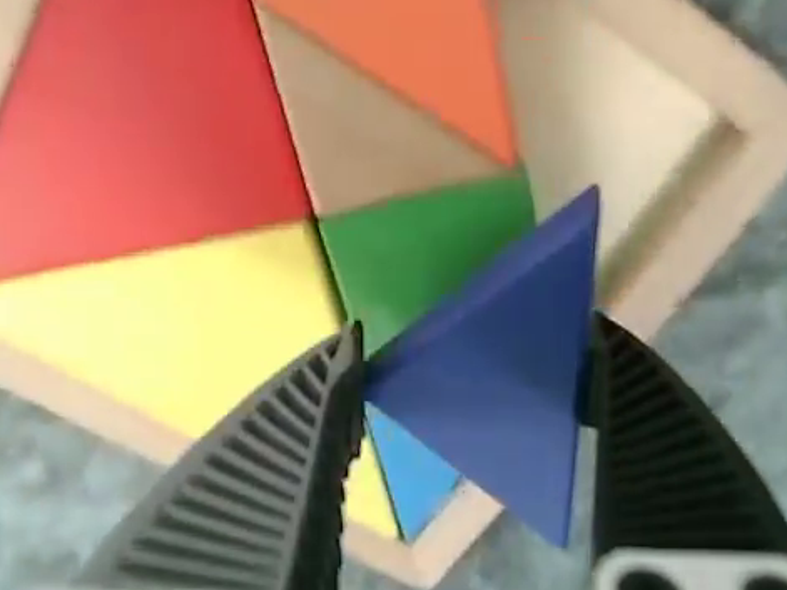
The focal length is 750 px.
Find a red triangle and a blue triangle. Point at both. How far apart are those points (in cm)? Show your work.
Red triangle: pixel (142, 137), depth ≈ 12.3 cm
Blue triangle: pixel (480, 378), depth ≈ 11.8 cm
Gap across the image ≈ 6.7 cm
Depth gap = 12.3 − 11.8 = 0.5 cm
Straight-line distance = √(gap across the image² + depth gap²) = √(6.7² + 0.5²) = 6.7 cm
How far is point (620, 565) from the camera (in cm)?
7.6
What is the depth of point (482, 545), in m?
0.166
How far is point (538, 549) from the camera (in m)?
0.166
